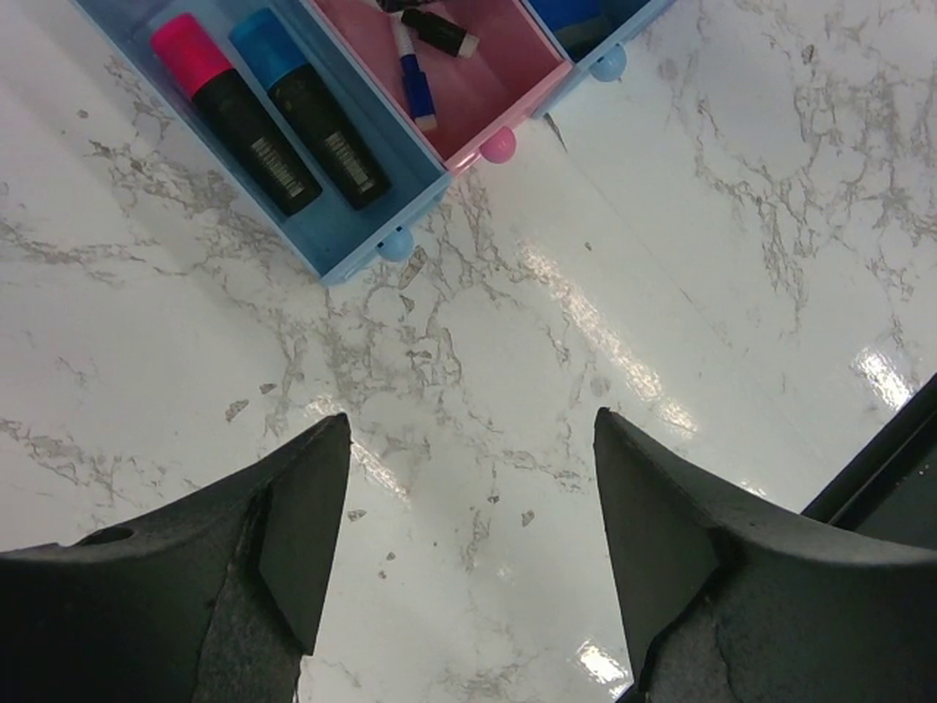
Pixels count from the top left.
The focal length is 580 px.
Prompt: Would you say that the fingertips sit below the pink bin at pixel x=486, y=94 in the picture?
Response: yes

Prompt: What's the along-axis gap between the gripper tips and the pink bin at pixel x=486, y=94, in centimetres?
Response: ~23.7 cm

